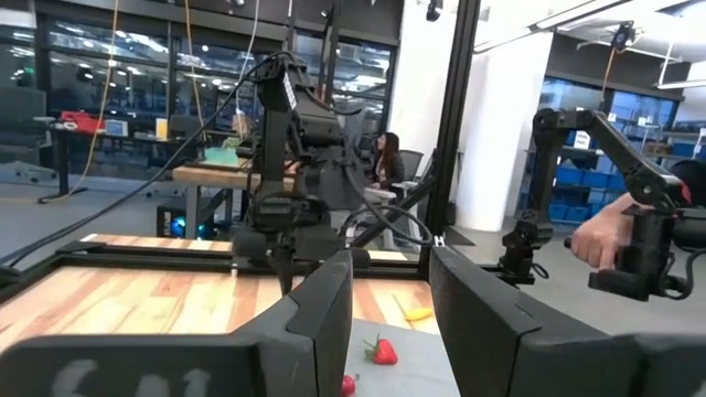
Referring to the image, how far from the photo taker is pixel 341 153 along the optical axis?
17.68 inches

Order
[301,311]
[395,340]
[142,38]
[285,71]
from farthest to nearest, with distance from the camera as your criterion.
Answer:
1. [142,38]
2. [285,71]
3. [395,340]
4. [301,311]

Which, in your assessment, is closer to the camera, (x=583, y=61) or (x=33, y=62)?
(x=33, y=62)

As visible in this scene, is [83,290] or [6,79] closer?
[83,290]

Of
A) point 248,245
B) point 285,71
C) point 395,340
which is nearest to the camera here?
point 248,245

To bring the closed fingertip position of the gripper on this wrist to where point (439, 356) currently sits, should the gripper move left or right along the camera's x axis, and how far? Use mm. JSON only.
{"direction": "right", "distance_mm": 112}

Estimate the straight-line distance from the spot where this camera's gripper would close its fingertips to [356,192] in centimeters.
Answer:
33.0

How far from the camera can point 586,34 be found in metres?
4.777

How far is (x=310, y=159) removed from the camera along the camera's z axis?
18.61 inches

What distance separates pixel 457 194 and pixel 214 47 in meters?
3.459

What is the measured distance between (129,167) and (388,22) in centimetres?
348.0

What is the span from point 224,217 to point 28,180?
2320mm

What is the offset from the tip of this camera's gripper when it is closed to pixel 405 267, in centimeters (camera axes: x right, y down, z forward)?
(10.5, 13.5, 73.4)

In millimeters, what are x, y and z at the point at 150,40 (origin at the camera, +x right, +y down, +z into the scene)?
(-2223, -1744, 3809)

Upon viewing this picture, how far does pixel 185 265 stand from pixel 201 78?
12.739ft

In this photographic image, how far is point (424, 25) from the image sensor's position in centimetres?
446.1

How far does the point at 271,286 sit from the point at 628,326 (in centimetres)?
298.5

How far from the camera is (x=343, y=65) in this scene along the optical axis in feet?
15.029

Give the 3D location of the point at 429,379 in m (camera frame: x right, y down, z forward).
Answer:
(0.097, 0.236, 0.471)

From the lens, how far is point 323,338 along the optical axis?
6.4cm

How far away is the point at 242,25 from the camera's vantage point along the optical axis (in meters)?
3.995

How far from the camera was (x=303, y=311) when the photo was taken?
0.067 metres

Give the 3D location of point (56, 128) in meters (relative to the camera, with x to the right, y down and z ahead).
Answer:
(-2.888, -0.708, 3.398)

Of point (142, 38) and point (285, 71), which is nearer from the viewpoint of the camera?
point (285, 71)

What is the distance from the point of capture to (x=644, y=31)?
433.1 cm

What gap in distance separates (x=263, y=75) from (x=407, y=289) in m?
0.509

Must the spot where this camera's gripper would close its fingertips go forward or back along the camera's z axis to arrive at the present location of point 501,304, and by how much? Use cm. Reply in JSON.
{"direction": "back", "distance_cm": 4.1}
